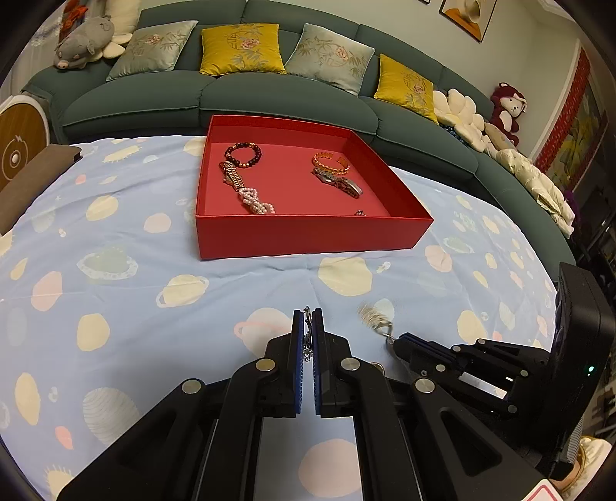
<question>Where along the depth axis is the point at [494, 123], counting from the camera (cm)?</question>
<answer>134.3 centimetres</answer>
<question>From where this photo was taken, how far away is the point at [436, 300] (cm)?</question>
<answer>23.1 centimetres</answer>
<question>Give me the depth of the point at [340, 390]. Report lengths in cm.</question>
<answer>7.0 centimetres</answer>
<question>Is the point at [445, 141] more remote from the camera than the point at [487, 325]?</question>
<answer>Yes</answer>
<question>What's the camera's distance to the point at [323, 128] (cm)?</question>
<answer>35.6 centimetres</answer>
<question>Camera distance of the point at [306, 98] (cm)?</question>
<answer>74.5 centimetres</answer>
